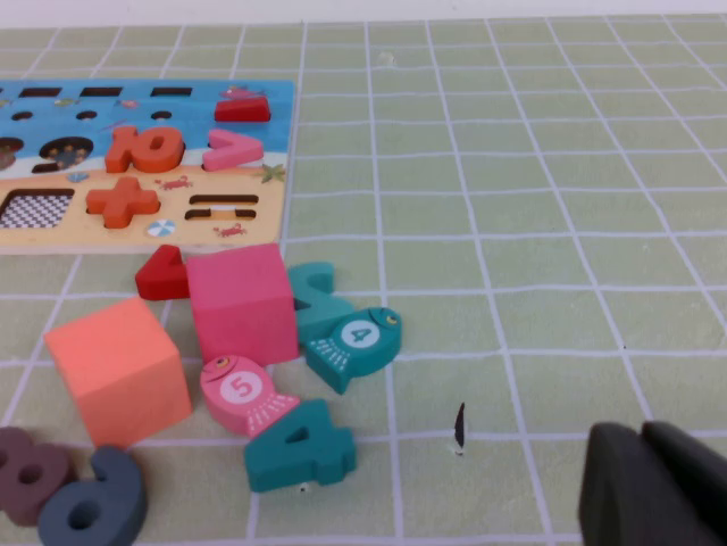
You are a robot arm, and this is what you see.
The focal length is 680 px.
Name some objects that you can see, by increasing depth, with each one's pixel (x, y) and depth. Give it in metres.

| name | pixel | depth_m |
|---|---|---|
| dark blue number six | [109, 510] | 0.220 |
| red number piece | [30, 473] | 0.232 |
| orange cube | [124, 374] | 0.232 |
| pink toy fish | [239, 394] | 0.255 |
| pink cube | [242, 303] | 0.257 |
| teal toy fish | [367, 340] | 0.278 |
| orange plus sign | [117, 206] | 0.348 |
| wooden puzzle board | [541, 205] | 0.377 |
| red number piece | [155, 149] | 0.402 |
| wooden puzzle board | [56, 138] | 0.417 |

